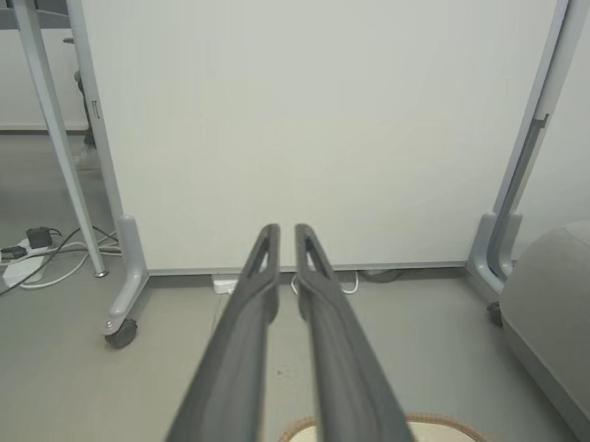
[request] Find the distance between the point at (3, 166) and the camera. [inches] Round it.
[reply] about 74 in
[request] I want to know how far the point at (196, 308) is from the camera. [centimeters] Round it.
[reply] about 81 cm
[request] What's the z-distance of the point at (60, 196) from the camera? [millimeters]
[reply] about 1457 mm
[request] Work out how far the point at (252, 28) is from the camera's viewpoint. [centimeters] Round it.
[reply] about 58 cm
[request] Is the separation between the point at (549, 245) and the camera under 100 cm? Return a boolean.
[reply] true
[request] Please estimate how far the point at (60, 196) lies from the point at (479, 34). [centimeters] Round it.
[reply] about 179 cm
